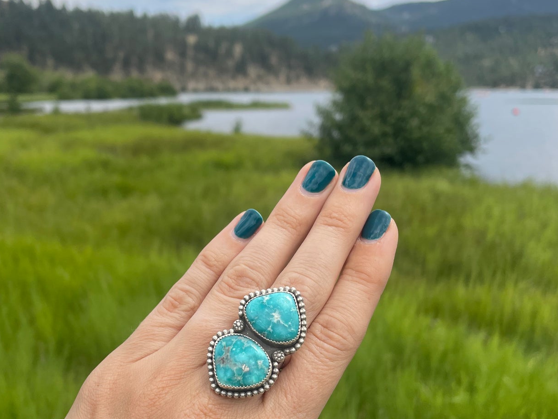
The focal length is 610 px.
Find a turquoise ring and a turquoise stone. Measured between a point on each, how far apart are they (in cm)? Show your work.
Turquoise ring: pixel (257, 342), depth ≈ 19.1 cm
Turquoise stone: pixel (240, 362), depth ≈ 18.5 cm
Difference across the image ≈ 0.7 cm
Depth difference = 19.1 − 18.5 = 0.6 cm
Straight-line distance = √(difference across the image² + depth difference²) = √(0.7² + 0.6²) = 0.9 cm
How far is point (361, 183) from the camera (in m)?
0.226
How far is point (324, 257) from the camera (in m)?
0.217
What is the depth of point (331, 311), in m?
0.209
